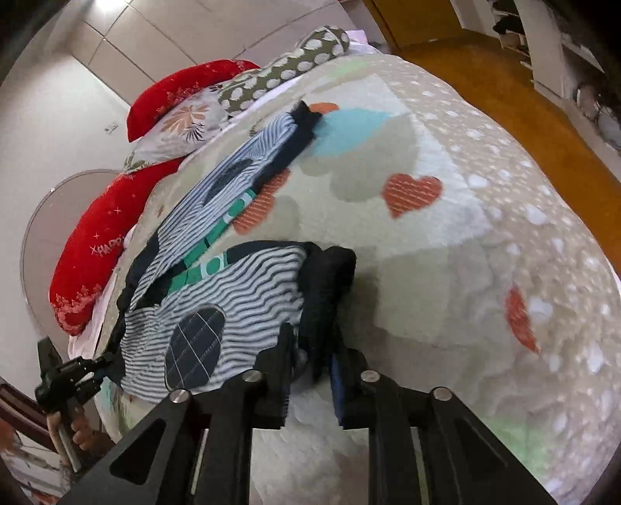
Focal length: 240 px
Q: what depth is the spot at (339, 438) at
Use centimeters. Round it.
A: Around 10 cm.
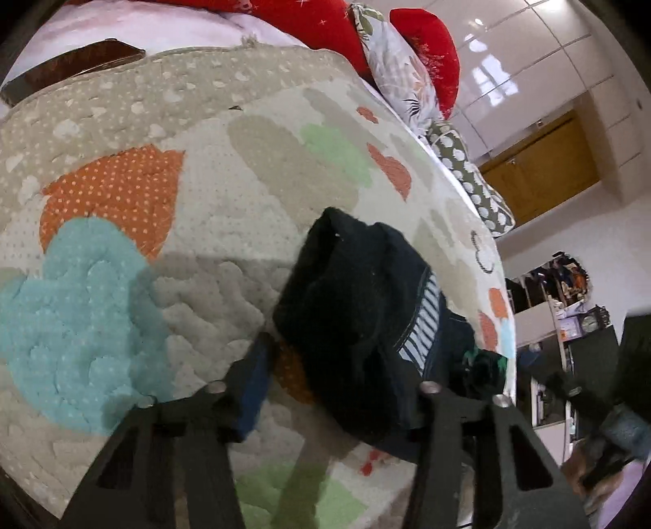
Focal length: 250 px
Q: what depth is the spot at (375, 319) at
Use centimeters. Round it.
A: Around 11 cm.
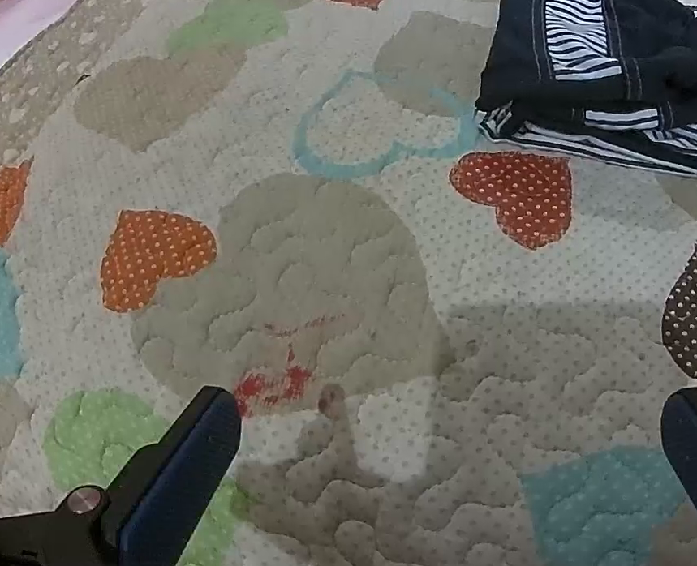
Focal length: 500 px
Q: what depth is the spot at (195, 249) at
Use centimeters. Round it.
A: Around 21 cm.
